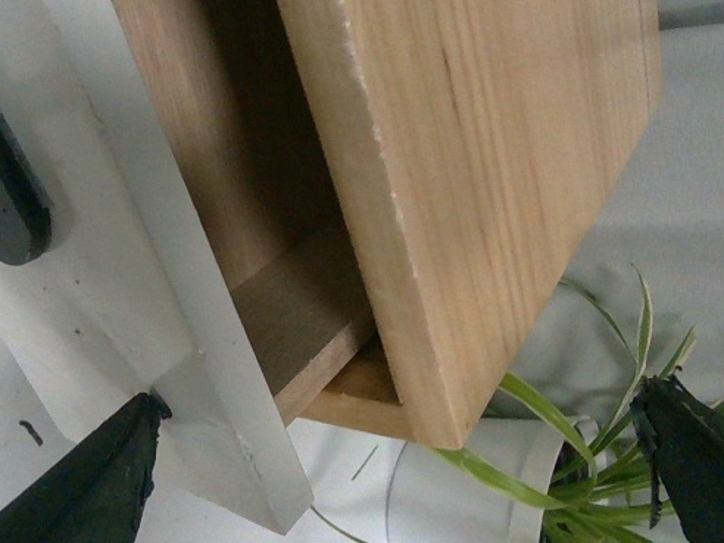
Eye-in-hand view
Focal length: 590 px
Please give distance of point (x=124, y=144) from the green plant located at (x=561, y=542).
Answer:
That's roughly 40.9 cm.
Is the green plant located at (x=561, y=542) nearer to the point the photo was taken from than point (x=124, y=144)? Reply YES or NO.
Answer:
NO.
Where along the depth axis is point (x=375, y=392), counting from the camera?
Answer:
Roughly 12.7 cm from the viewpoint.
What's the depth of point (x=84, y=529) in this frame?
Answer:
7.4 cm from the camera.
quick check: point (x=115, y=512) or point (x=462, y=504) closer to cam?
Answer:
Point (x=115, y=512), by the look of it.
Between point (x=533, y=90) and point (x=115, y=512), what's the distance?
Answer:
Straight line: 13.0 cm.
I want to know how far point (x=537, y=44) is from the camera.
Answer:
That's 15.1 cm.
